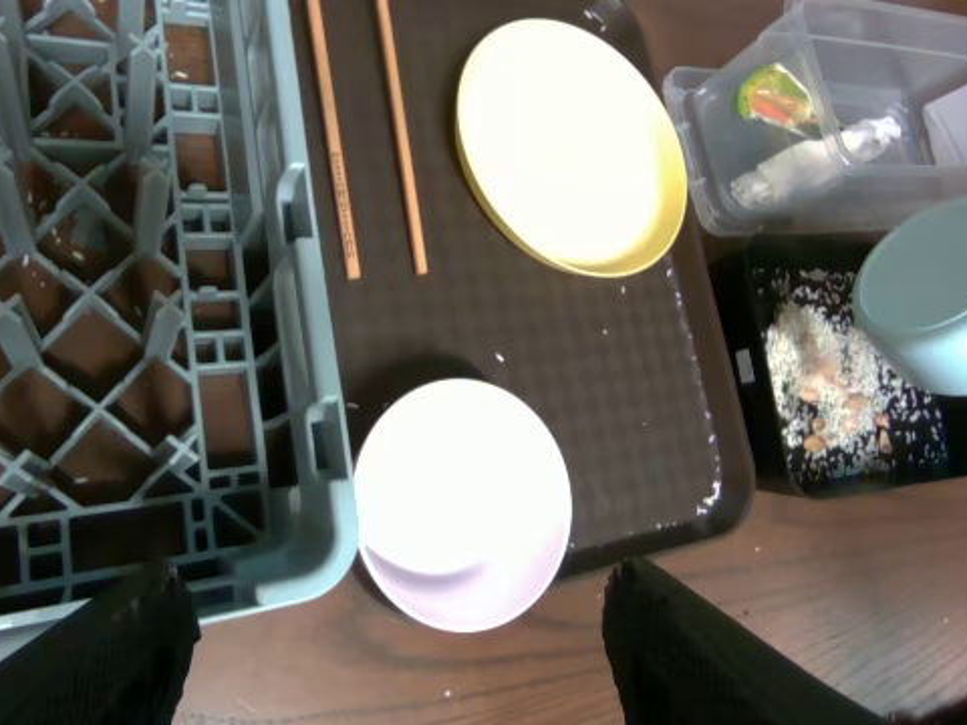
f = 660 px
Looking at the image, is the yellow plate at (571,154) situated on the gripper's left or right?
right

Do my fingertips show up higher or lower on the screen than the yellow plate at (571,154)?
lower

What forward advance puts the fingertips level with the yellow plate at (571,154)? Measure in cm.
39.0 centimetres

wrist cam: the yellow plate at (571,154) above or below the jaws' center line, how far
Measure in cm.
up 0.5 centimetres

